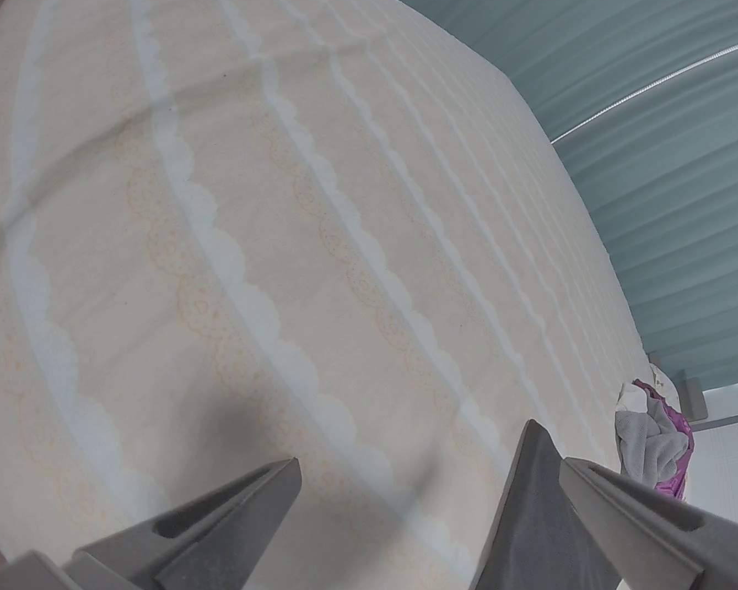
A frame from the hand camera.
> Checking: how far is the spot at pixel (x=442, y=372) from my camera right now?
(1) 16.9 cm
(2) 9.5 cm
1
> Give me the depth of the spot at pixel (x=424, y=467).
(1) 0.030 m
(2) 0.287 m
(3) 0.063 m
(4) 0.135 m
4
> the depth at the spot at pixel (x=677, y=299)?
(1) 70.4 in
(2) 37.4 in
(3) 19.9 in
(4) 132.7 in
2
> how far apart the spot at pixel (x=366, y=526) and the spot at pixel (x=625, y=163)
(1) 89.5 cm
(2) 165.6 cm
2
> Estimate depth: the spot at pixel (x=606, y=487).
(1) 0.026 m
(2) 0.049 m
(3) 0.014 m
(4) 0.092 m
2
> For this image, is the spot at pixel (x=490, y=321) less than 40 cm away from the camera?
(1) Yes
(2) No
1
